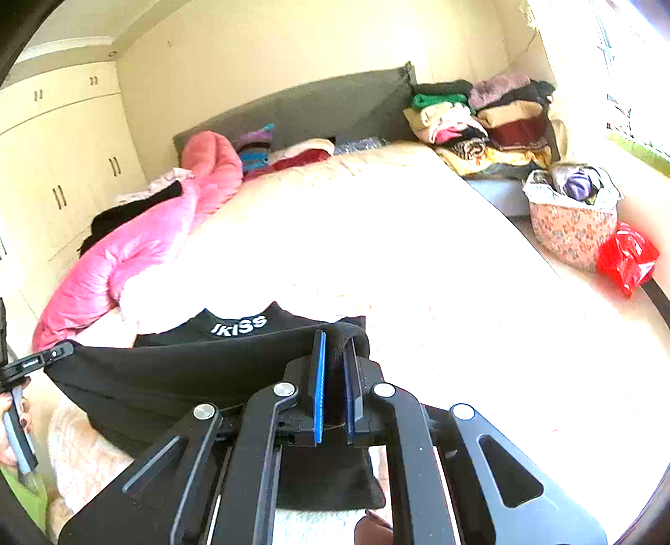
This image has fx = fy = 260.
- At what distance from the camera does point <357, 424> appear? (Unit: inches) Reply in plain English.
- Maybe 2.7 inches.
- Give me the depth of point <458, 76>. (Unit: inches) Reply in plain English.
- Approximately 57.4 inches.
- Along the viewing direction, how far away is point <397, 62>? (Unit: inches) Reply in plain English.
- Maybe 58.2 inches.
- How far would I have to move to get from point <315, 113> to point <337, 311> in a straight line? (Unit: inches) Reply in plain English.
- It's about 69.9 inches.
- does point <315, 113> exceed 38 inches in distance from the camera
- yes
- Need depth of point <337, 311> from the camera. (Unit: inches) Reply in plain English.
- Roughly 14.5 inches.
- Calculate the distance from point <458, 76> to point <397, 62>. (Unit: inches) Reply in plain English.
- Just about 20.9 inches.
